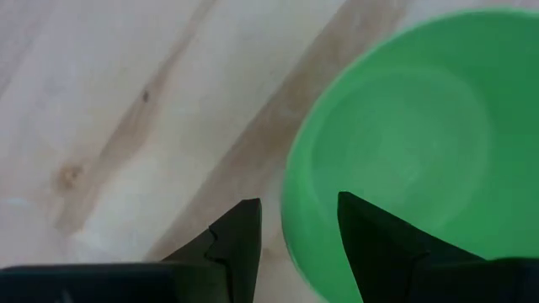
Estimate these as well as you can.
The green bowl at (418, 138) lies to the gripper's right.
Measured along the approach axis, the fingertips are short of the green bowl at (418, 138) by 4 centimetres.
